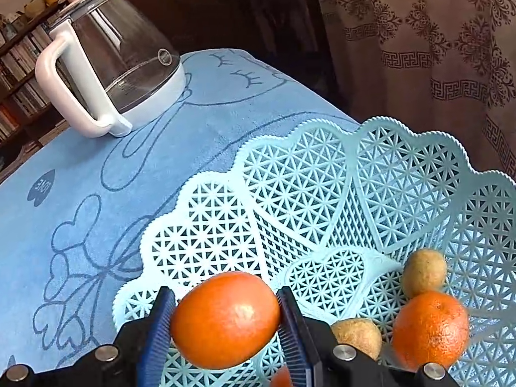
**narrower than 3.8 in, the orange near column 227, row 318?
[1] Yes
[2] No**
1

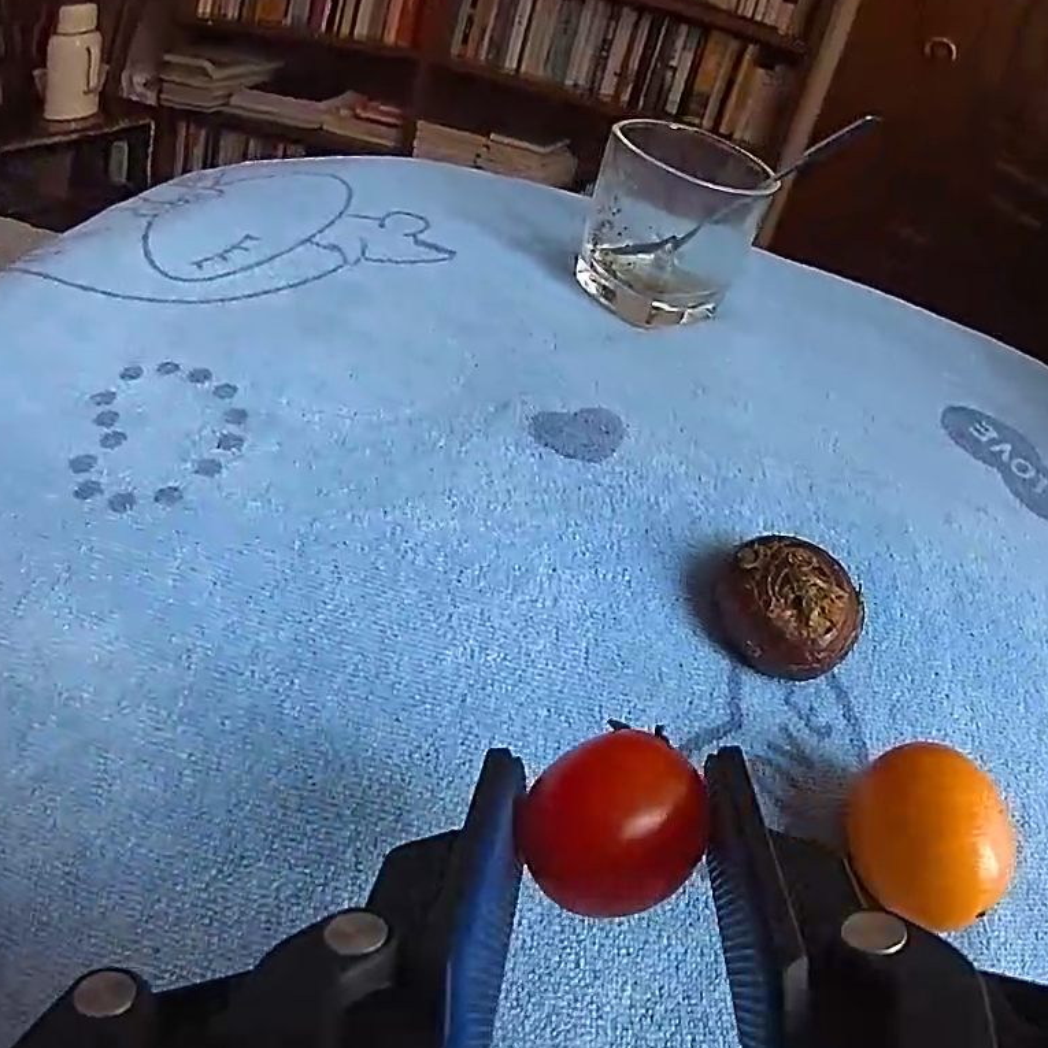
**narrower than 1 in, the dark brown fruit near column 785, row 602?
[1] Yes
[2] No**
2

